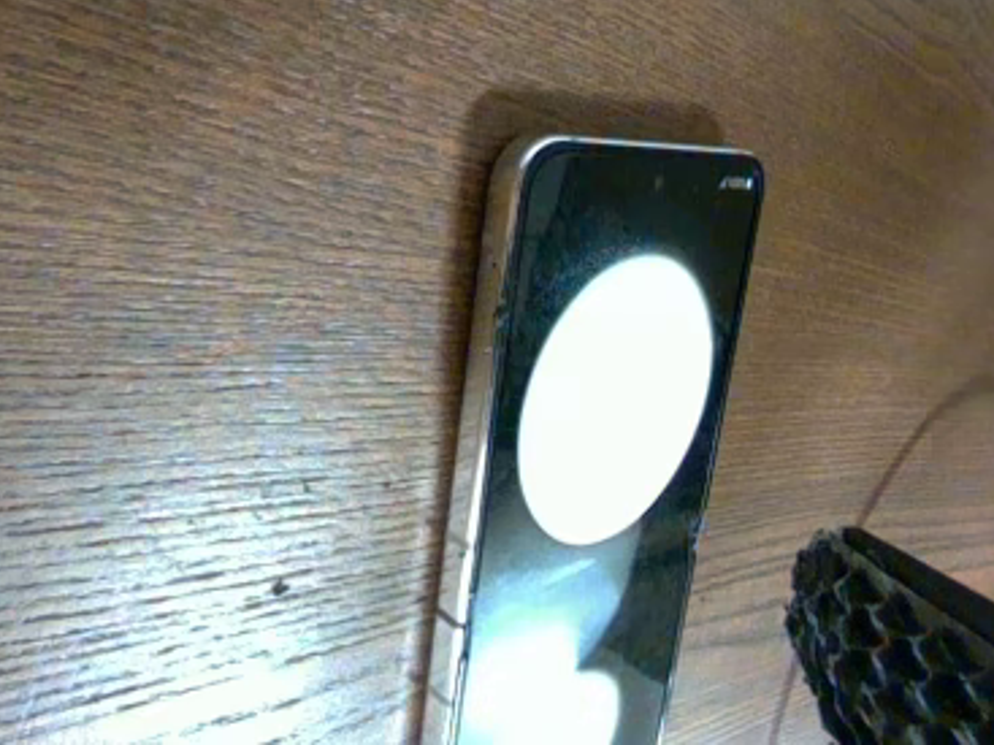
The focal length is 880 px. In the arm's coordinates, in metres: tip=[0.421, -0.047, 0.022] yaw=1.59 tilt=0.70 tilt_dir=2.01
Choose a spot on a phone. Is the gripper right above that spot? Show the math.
Phone: pixel (618, 218)
Spot straight below the gripper: (239, 457)
Error right in the image ≈ 0.068 m
Error up in the image ≈ 0.031 m
Image right, in the arm's axes = (cos(yaw), sin(yaw)) = (cos(1.59), sin(1.59)) = (-0.019, 1.000)
Image up, in the arm's axes = (-sin(yaw), cos(yaw)) = (-1.000, -0.019)
Move = error right × image right + error up × image up = 0.068 × (-0.019, 1.000) + 0.031 × (-1.000, -0.019) = (-0.032, 0.067) m
Goal = tip + move = (0.421, -0.047) + (-0.032, 0.067) = (0.389, 0.020) m
Distance to move = √((-0.032)² + 0.067²) = 0.074 m
Lined up (within 0.02 m)? 0.074 ≥ 0.02, so no
